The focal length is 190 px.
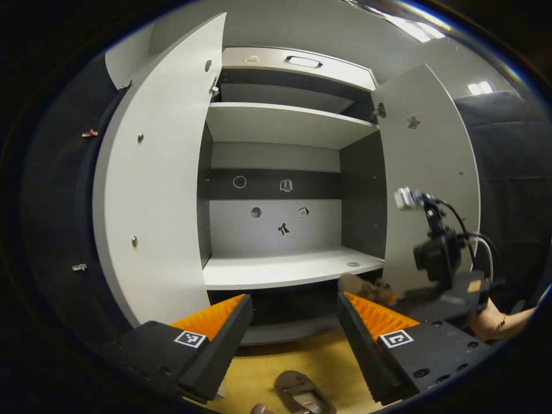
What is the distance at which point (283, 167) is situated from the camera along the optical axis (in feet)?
2.12

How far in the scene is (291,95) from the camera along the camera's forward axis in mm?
530

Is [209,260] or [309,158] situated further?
[309,158]

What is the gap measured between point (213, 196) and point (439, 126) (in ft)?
2.23

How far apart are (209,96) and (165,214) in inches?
12.89

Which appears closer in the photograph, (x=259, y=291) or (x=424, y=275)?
(x=424, y=275)

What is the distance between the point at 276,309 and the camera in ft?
1.65

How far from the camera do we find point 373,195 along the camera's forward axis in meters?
0.50

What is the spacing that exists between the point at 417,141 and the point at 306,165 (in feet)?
1.34

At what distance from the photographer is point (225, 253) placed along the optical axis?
0.60 meters

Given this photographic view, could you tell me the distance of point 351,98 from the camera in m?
0.50

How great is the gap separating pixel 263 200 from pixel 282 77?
0.47m

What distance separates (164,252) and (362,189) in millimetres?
569

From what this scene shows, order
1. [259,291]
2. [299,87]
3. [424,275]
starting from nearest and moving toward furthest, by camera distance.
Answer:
[424,275] → [299,87] → [259,291]

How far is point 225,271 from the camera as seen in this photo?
42.1cm

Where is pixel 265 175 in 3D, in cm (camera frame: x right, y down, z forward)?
(-3.8, -12.7, 63.5)

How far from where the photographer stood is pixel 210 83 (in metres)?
0.31

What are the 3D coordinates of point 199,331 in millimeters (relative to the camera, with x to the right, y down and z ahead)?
(-51, 87, 82)

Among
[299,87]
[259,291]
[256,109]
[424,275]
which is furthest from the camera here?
[259,291]

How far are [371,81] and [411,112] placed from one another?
25.7cm

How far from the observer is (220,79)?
16.46 inches

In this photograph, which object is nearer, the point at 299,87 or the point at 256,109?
the point at 256,109

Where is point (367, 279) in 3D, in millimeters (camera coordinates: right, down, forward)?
(289, 265, 496)
